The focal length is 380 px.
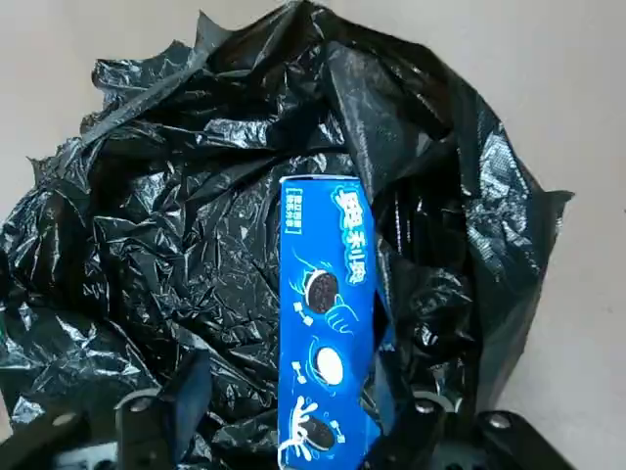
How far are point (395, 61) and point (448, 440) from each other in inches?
6.01

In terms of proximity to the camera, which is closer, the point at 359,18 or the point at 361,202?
the point at 361,202

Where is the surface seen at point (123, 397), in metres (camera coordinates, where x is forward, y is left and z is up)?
(0.292, 0.148, -0.121)

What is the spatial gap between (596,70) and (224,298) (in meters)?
0.269

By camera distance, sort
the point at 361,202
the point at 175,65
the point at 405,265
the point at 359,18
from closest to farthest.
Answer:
the point at 405,265 < the point at 361,202 < the point at 359,18 < the point at 175,65

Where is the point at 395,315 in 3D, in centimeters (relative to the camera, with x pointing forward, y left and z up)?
(15.9, -3.4, -3.1)

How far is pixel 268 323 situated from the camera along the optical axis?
27.6cm

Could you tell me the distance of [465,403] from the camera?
16.9 cm

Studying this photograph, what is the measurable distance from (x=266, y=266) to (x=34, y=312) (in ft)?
0.575

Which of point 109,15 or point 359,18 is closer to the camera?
point 359,18

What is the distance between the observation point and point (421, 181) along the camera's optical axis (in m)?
0.161

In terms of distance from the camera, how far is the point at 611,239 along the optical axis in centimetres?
21.0

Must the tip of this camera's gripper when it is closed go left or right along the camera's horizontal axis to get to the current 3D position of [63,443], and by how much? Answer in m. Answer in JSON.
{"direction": "left", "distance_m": 0.054}

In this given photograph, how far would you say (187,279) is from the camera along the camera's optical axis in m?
0.292

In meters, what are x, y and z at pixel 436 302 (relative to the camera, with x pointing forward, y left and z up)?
(0.158, -0.051, -0.026)

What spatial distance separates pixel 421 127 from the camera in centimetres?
15.9

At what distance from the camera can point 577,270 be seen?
8.55 inches

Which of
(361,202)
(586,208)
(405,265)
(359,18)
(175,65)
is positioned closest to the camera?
(405,265)

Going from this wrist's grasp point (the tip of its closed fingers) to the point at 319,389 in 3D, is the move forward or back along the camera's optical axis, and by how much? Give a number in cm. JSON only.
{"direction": "forward", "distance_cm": 5.3}

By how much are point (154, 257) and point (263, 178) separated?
0.373ft

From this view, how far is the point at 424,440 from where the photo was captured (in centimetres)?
8.5

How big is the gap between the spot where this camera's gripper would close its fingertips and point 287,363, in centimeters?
6.1

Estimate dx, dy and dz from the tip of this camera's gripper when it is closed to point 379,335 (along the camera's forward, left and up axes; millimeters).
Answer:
(36, -41, 3)

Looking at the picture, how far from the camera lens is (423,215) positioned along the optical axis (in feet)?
0.528

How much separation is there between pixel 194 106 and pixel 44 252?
168 mm

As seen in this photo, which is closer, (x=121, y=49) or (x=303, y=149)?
(x=303, y=149)

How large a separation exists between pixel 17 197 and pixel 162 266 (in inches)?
6.68
